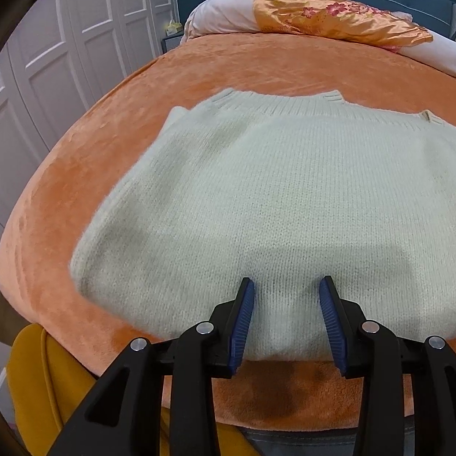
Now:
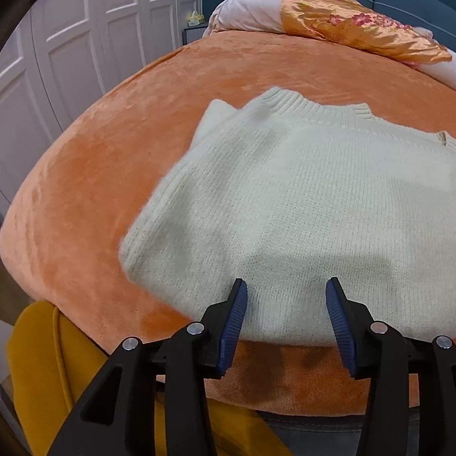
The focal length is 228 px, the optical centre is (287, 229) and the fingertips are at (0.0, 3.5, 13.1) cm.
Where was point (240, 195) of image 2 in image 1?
[186, 206]
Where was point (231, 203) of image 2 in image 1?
[176, 216]
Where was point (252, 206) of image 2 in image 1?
[198, 216]
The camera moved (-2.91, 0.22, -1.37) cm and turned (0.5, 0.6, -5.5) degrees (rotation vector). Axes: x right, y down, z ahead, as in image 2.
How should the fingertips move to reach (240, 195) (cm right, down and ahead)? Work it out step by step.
Same point in image 1: (186, 206)
Lens distortion: too large to triangulate
Depth by eye ≈ 13.9 cm
Right of the camera = (x - centre x) × depth / focal length = (240 - 287) × 13.9 / 228 = -2.9 cm
Down from the camera = (y - centre y) × depth / focal length = (195 - 229) × 13.9 / 228 = -2.1 cm
From the fingertips = (right, down, depth) - fingertips = (-2.9, -2.1, 13.9) - (0.0, 3.5, 13.1) = (-2.9, -5.6, 0.8) cm
Would closing now pinch that exact spot? no
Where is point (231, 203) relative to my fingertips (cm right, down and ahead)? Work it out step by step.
Same point in image 1: (176, 216)
Lens distortion: too large to triangulate
Depth by eye ≈ 13.4 cm
Right of the camera = (x - centre x) × depth / focal length = (231 - 287) × 13.4 / 228 = -3.3 cm
Down from the camera = (y - centre y) × depth / focal length = (203 - 229) × 13.4 / 228 = -1.5 cm
From the fingertips = (right, down, depth) - fingertips = (-3.3, -1.5, 13.4) - (0.0, 3.5, 13.1) = (-3.3, -5.0, 0.3) cm
Would closing now pinch that exact spot? no
